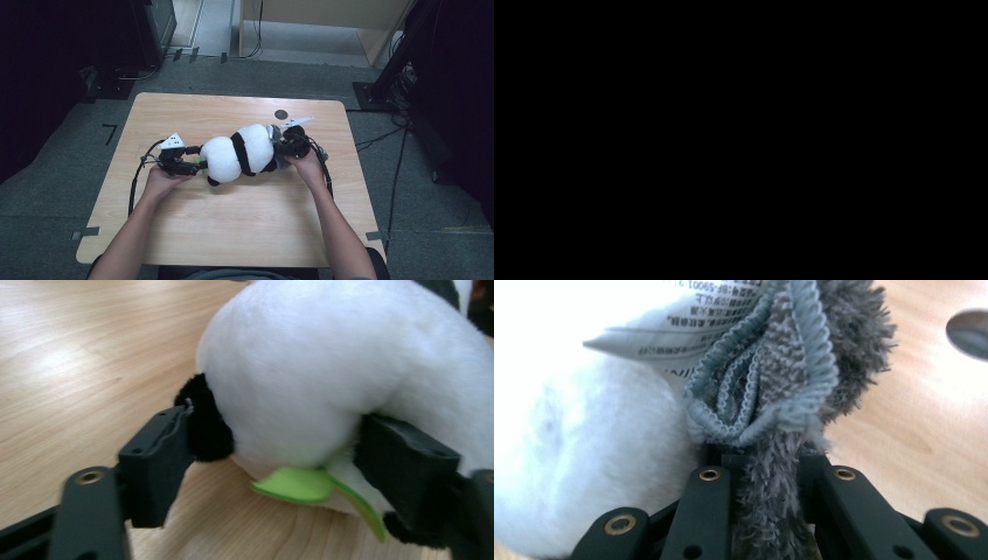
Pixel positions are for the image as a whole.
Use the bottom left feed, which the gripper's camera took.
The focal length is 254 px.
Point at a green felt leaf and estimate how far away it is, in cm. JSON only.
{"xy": [297, 484], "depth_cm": 9.2}
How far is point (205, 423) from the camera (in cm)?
9.6
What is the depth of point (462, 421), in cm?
7.6
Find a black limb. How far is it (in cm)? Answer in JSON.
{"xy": [204, 425], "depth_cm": 9.6}
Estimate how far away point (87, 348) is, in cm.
19.9
